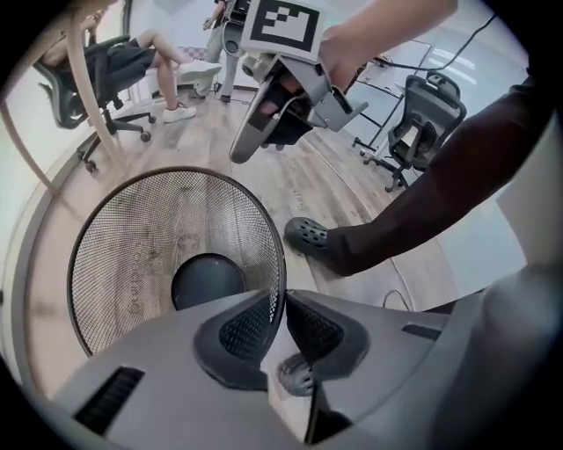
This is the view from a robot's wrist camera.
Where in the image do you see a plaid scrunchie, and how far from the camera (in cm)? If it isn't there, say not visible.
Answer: not visible
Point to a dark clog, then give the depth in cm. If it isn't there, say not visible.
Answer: 310,235, 39.1 centimetres
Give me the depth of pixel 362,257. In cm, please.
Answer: 31.5
